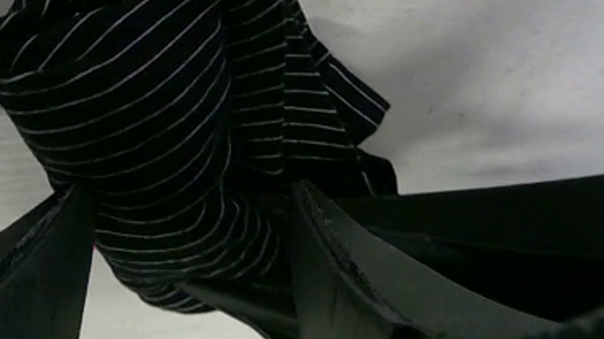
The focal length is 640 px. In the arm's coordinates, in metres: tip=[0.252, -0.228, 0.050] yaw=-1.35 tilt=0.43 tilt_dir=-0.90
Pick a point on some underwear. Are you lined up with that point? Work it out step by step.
Underwear: at (162, 113)
Where the gripper would land: (183, 171)
Offset right in the image: about -0.003 m
Offset up in the image: about 0.016 m
Image right, in the arm's axes = (cos(yaw), sin(yaw)) = (cos(-1.35), sin(-1.35)) = (0.219, -0.976)
Image up, in the arm's axes = (-sin(yaw), cos(yaw)) = (0.976, 0.219)
Move = offset right * image right + offset up * image up = -0.003 * (0.219, -0.976) + 0.016 * (0.976, 0.219) = (0.015, 0.006) m
New position = tip + move = (0.252, -0.228) + (0.015, 0.006) = (0.267, -0.222) m
Length of the move = sqrt(0.015^2 + 0.006^2) = 0.016 m
Lined up (within 0.02 m)? 0.016 < 0.02, so yes
